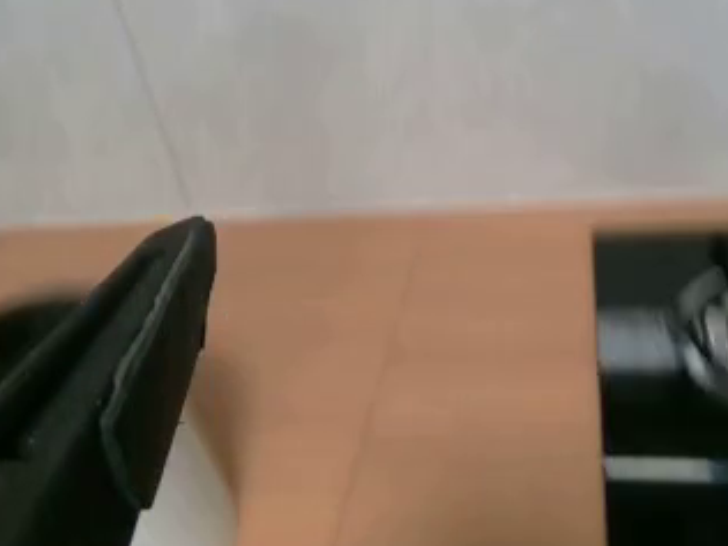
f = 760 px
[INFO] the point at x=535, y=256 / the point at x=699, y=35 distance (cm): 28
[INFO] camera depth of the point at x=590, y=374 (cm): 64
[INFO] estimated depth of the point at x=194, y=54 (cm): 86
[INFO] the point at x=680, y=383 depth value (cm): 61
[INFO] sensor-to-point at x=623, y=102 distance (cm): 78
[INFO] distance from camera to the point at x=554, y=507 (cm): 54
